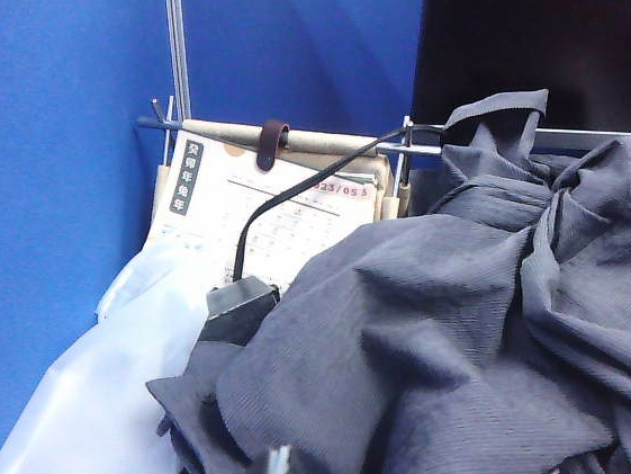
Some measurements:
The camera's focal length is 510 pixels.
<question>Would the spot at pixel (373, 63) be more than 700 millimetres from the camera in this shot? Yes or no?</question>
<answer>no</answer>
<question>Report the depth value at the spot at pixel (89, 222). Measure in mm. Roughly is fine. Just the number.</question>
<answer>331</answer>
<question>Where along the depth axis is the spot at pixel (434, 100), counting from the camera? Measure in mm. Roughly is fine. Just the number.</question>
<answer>426</answer>
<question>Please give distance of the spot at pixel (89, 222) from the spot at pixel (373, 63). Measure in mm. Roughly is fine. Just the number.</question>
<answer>323</answer>
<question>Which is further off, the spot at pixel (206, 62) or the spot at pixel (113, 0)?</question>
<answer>spot at pixel (206, 62)</answer>
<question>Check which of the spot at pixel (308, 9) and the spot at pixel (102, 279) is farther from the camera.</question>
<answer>spot at pixel (308, 9)</answer>
